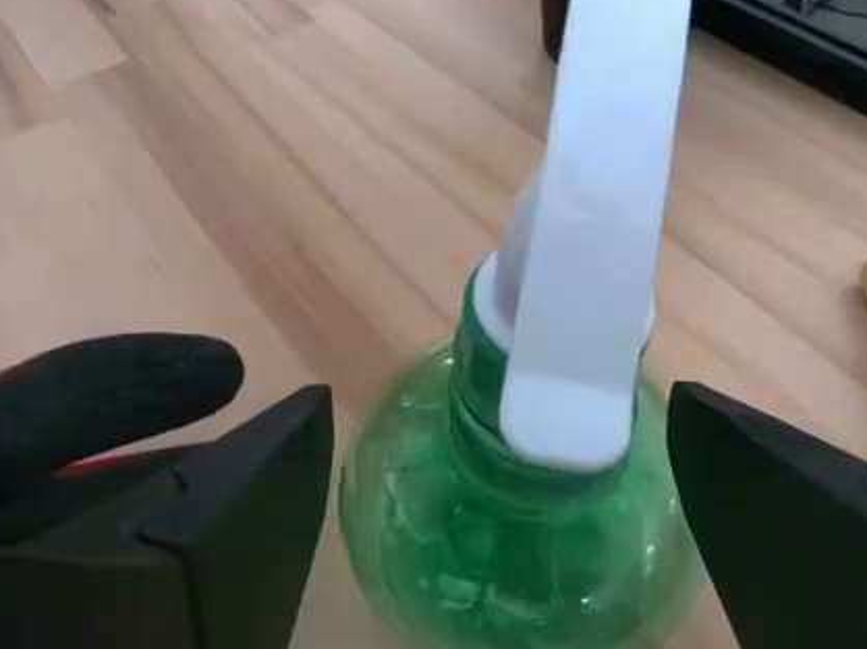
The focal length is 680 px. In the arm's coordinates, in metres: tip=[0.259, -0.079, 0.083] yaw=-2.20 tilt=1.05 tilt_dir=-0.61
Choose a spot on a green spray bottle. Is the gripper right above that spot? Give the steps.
Green spray bottle: pixel (511, 511)
Spot straight below the gripper: (506, 411)
Gap right in the image ≈ 0.001 m
Gap up in the image ≈ -0.005 m
Image right, in the arm's axes = (cos(yaw), sin(yaw)) = (cos(-2.20), sin(-2.20)) = (-0.589, -0.808)
Image up, in the arm's axes = (-sin(yaw), cos(yaw)) = (0.808, -0.589)
Move = gap right × image right + gap up × image up = 0.001 × (-0.589, -0.808) + (-0.005) × (0.808, -0.589) = (-0.005, 0.002) m
New position = tip + move = (0.259, -0.079) + (-0.005, 0.002) = (0.254, -0.077) m
Distance to move = √((-0.005)² + 0.002²) = 0.005 m
Lined up (within 0.02 m)? 0.005 < 0.02, so yes
